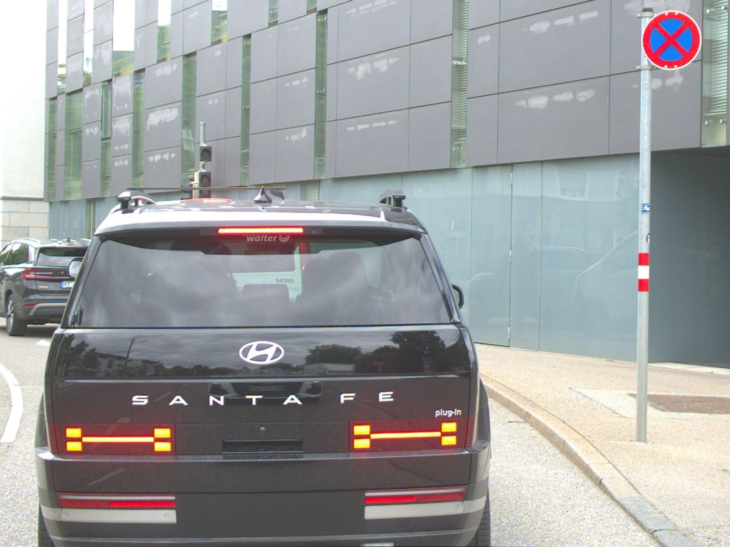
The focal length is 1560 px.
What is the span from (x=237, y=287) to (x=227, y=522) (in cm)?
217

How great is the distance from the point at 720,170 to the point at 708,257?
118 cm

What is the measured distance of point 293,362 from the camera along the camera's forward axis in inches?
221

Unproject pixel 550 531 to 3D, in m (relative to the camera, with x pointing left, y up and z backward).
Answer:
(-1.00, -1.38, -8.39)

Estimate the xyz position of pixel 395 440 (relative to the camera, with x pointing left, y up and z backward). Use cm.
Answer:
(-11, -62, -584)

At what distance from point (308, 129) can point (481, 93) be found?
7.16m

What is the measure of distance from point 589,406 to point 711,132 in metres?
6.57

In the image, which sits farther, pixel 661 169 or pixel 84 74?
pixel 84 74

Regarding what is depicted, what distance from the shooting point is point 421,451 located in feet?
19.3

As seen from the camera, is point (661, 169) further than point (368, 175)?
No

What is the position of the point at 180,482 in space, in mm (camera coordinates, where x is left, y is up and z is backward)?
(691, -777, -5867)

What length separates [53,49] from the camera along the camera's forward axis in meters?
55.5

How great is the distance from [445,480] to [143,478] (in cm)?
112

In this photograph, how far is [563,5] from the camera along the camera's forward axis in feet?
73.3

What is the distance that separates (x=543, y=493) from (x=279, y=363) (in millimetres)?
4059

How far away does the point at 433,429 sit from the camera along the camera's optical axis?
5923mm

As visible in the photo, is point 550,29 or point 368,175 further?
point 368,175

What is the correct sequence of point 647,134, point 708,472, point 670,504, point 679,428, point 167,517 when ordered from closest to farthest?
point 167,517
point 670,504
point 708,472
point 679,428
point 647,134

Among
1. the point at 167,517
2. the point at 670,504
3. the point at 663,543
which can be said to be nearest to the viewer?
the point at 167,517

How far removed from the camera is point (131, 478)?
19.0 feet

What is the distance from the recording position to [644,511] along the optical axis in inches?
346

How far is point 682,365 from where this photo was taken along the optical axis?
20676 mm

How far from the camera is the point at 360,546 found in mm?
5716
